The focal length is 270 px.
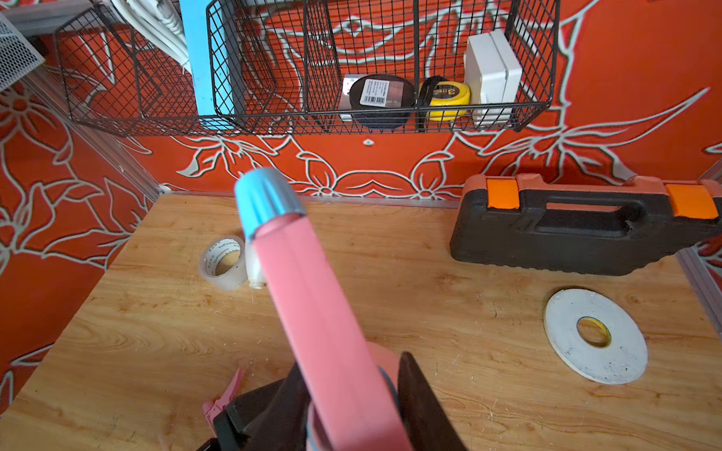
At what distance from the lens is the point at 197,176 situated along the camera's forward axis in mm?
676

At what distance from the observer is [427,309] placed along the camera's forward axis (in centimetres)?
46.4

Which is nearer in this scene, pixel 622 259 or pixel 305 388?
pixel 305 388

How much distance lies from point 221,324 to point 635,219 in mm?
627

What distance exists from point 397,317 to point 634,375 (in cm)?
31.7

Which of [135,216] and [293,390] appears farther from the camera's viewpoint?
[135,216]

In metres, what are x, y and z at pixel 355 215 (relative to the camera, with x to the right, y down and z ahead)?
(-0.013, -0.021, 0.589)

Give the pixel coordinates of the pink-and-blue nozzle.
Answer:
[308, 292]

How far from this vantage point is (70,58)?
464 millimetres

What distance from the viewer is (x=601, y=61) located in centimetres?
35.6

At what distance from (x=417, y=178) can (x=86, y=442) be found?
69.7cm

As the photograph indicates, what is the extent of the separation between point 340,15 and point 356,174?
0.929ft

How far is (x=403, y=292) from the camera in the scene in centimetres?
48.5

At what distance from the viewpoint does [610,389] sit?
1.230 feet

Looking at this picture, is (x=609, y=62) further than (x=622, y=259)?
No

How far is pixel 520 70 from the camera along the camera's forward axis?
0.826ft

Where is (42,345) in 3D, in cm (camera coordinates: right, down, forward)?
(-65.6, 23.0, 55.1)

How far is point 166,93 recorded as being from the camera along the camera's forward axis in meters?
0.447
